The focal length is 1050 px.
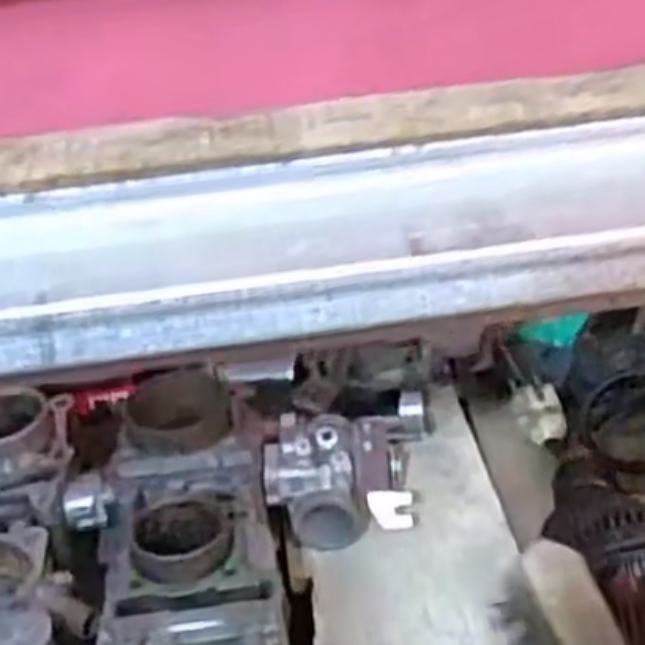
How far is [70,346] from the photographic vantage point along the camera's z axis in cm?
24.4

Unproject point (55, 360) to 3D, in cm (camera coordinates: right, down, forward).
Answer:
(-6.2, 0.9, 24.6)

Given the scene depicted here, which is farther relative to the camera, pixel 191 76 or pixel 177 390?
pixel 191 76

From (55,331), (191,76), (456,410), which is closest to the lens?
(55,331)

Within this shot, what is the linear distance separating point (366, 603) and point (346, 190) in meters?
0.45

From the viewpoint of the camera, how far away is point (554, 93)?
0.27m

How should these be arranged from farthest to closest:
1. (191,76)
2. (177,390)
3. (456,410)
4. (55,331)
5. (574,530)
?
(191,76) > (456,410) > (177,390) > (574,530) > (55,331)

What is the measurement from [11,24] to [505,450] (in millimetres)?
497

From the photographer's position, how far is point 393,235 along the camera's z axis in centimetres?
24.7

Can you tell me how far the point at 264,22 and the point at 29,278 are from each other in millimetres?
688

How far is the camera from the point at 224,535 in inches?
23.32

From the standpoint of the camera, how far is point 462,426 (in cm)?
79.2

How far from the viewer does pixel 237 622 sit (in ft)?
1.85

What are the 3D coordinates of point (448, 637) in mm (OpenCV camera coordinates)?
(73, 183, 608)

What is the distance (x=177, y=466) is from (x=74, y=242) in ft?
1.48

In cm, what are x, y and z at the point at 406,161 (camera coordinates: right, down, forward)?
(2.0, -3.9, 25.4)

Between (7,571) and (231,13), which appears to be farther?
(231,13)

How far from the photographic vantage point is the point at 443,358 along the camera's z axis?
0.73m

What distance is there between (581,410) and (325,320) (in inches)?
22.06

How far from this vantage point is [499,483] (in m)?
0.72

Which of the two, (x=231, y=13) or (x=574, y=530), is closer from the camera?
(x=574, y=530)

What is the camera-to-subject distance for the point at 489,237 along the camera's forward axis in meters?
0.24

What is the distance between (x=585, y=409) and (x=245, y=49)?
412 mm
